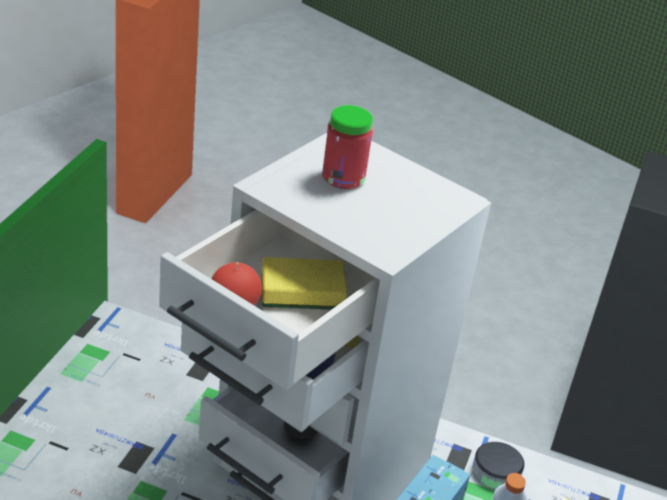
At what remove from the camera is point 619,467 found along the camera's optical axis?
3204 millimetres

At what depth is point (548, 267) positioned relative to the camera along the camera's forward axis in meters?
3.97

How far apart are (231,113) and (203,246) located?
10.223ft

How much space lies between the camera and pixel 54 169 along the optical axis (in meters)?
4.11

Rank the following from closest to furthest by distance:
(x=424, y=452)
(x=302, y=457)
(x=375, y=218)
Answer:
(x=375, y=218) < (x=302, y=457) < (x=424, y=452)

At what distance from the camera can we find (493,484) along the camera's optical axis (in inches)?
74.71

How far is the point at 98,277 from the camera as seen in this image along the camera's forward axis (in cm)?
212.0

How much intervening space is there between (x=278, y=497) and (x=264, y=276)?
443 millimetres

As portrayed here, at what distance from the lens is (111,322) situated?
2.13 m

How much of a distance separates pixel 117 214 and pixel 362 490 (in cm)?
241.2

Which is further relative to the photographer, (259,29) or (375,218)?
(259,29)

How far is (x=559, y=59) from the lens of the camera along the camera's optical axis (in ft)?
15.14

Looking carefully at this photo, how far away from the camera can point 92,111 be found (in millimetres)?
4458

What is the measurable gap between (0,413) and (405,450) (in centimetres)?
68.5

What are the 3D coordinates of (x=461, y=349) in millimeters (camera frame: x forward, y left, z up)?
(3573, -401, -312)

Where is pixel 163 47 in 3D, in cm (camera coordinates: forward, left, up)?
(361.0, 53.7, 64.0)

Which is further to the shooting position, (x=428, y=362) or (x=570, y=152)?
(x=570, y=152)
